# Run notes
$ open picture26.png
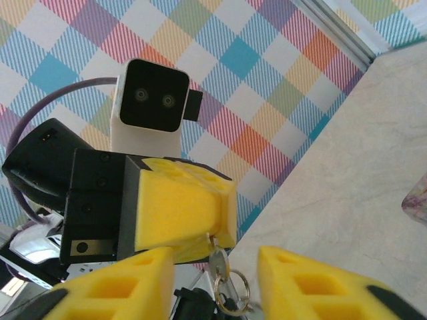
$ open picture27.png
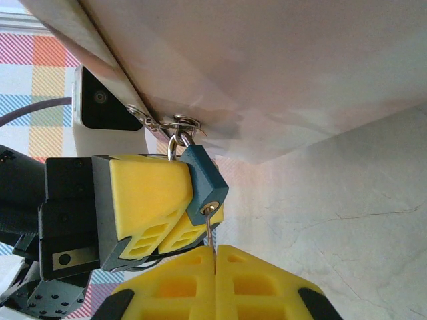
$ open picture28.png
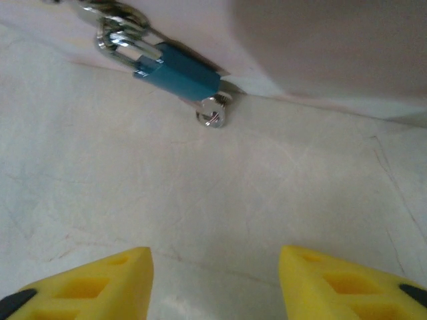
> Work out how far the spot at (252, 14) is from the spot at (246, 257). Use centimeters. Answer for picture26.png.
That's roughly 64.8 cm.
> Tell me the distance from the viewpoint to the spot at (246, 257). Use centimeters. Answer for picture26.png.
I'd estimate 63.9 cm.
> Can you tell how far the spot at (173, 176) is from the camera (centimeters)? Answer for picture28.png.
The spot at (173, 176) sits about 12.6 cm away.
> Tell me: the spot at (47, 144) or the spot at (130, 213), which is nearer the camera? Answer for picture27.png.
The spot at (130, 213) is closer to the camera.
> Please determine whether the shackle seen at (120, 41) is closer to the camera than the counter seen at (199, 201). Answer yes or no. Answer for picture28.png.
Yes.
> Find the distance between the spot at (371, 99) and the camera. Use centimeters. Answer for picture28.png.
Close to 7.9 cm.
